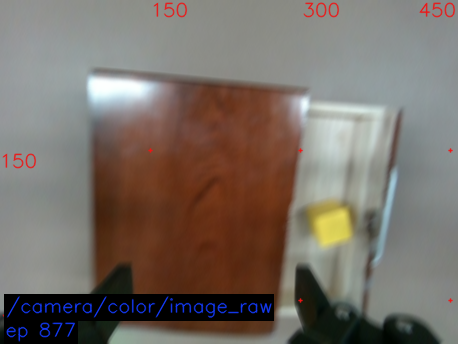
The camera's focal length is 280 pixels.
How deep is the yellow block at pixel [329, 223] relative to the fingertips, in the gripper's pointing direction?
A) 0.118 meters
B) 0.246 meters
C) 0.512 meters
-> B
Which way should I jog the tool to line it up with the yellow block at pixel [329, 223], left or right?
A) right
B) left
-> A
